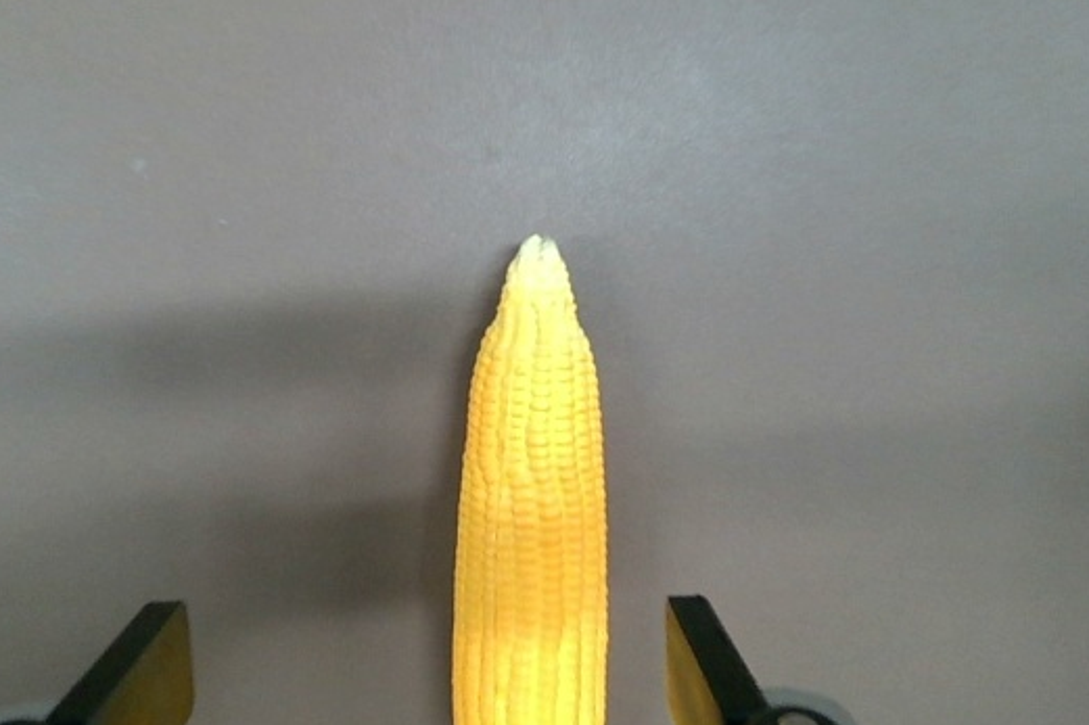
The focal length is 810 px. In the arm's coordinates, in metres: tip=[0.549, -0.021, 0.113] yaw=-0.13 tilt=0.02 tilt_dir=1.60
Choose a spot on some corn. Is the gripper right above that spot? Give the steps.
Corn: at (531, 542)
Where the gripper would land: (450, 455)
Error right in the image: about 0.025 m
Error up in the image: about -0.012 m
Image right, in the arm's axes = (cos(yaw), sin(yaw)) = (cos(-0.13), sin(-0.13)) = (0.992, -0.130)
Image up, in the arm's axes = (-sin(yaw), cos(yaw)) = (0.130, 0.992)
Move = error right * image right + error up * image up = 0.025 * (0.992, -0.130) + (-0.012) * (0.130, 0.992) = (0.023, -0.015) m
New position = tip + move = (0.549, -0.021) + (0.023, -0.015) = (0.572, -0.036) m
Distance to move = sqrt(0.023^2 + (-0.015)^2) = 0.027 m
Lined up (within 0.02 m)? 0.027 >= 0.02, so no
